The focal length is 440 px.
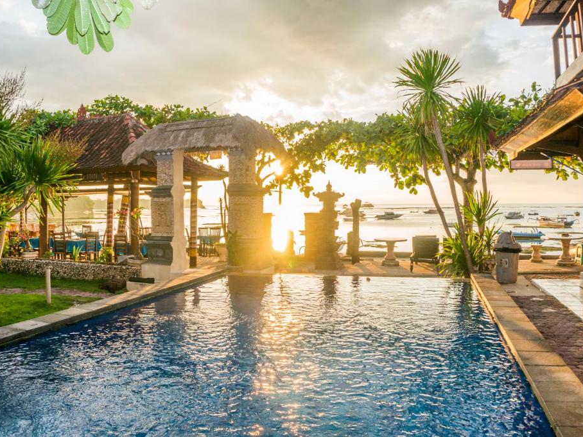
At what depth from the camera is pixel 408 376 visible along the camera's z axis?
17.7ft

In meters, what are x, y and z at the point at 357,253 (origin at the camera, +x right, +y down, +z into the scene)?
(2.42, 1.30, 16.13)

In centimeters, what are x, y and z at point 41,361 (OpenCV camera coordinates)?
(-346, 198, 595)

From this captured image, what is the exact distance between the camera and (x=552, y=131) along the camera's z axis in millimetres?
6617

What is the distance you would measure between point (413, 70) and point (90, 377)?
1117cm

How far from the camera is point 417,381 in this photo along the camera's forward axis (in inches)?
207

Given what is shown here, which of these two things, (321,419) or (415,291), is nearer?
(321,419)

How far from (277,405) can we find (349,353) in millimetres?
1927

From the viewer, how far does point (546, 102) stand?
7217 millimetres

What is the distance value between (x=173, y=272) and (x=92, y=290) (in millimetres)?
2409

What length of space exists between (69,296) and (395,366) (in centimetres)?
779

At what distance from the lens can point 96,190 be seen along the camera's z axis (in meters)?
16.8

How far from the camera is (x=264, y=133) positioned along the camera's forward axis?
46.5ft

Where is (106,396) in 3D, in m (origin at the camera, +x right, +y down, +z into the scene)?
(-2.06, 1.98, 4.79)

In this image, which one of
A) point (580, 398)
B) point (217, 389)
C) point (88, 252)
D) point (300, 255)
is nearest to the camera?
point (580, 398)

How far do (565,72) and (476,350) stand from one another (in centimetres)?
1176

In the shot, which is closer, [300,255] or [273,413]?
[273,413]

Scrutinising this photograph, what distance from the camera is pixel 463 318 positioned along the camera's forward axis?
8.08m

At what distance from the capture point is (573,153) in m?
9.69

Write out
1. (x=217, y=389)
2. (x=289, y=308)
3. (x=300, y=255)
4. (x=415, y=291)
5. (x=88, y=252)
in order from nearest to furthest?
(x=217, y=389) < (x=289, y=308) < (x=415, y=291) < (x=88, y=252) < (x=300, y=255)

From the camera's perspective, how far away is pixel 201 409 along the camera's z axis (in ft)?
14.9

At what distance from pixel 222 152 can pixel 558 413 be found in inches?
511

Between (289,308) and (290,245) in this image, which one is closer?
(289,308)
